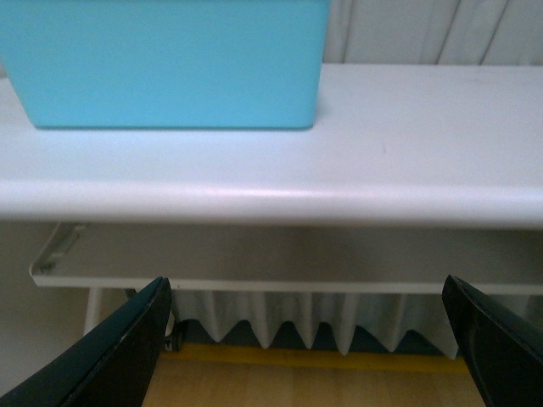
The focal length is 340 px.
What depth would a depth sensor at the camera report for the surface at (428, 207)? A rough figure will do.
roughly 0.23 m
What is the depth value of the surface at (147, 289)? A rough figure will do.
roughly 0.09 m
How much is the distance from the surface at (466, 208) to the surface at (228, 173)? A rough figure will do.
roughly 0.17 m
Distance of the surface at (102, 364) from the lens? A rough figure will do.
roughly 0.07 m
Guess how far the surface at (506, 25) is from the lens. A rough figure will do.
roughly 0.51 m
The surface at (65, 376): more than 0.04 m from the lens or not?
yes
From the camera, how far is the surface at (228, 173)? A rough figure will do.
roughly 0.25 m
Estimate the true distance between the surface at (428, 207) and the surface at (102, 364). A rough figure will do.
roughly 0.21 m
